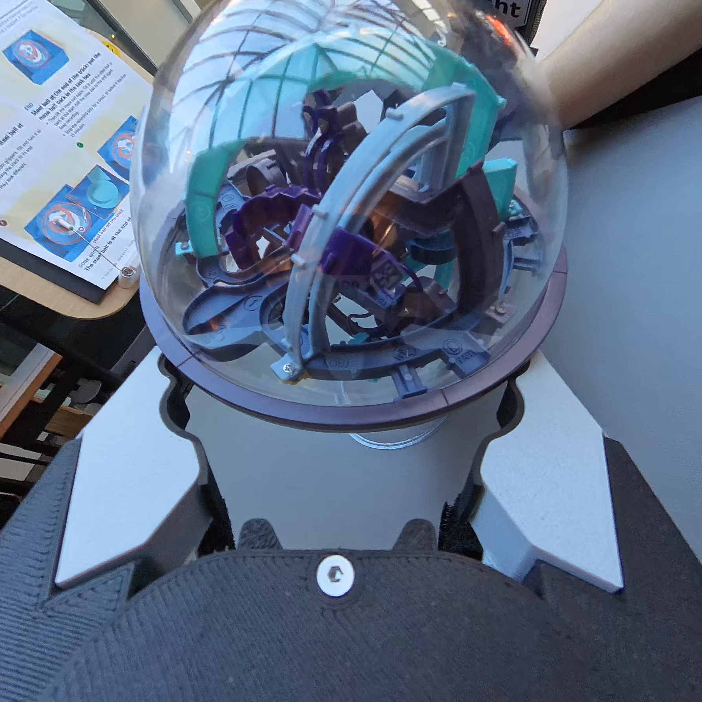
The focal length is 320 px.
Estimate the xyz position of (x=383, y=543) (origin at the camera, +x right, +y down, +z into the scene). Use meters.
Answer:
(0.020, 0.119, 0.192)

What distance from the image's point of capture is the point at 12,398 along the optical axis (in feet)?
4.120

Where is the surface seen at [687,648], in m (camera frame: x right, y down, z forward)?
(0.049, 0.043, 0.046)

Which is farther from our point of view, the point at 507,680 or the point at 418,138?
the point at 418,138

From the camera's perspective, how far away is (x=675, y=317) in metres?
0.170

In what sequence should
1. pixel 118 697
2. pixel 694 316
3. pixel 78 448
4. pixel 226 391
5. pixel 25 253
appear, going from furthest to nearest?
pixel 25 253
pixel 694 316
pixel 226 391
pixel 78 448
pixel 118 697

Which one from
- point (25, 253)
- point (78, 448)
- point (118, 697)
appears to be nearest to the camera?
point (118, 697)

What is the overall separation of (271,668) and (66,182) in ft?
1.732

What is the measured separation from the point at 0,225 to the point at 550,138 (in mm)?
511

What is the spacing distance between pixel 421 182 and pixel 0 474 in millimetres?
3019

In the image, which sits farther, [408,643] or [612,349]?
[612,349]

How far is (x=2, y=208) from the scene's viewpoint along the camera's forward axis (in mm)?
343

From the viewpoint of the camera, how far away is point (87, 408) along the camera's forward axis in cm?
247.5

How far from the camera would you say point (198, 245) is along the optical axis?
90 millimetres

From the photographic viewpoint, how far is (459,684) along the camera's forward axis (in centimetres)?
3.9

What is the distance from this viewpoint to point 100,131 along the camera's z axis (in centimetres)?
39.9

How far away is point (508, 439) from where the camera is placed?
3.08 inches

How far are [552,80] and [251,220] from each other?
11.72 inches

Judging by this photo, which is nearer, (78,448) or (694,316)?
(78,448)

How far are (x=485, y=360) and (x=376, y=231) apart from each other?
0.053m

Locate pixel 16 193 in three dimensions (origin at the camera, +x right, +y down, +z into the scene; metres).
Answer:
(-0.375, -0.176, 0.351)

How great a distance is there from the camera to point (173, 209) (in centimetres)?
9.2

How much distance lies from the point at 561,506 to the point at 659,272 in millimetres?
197
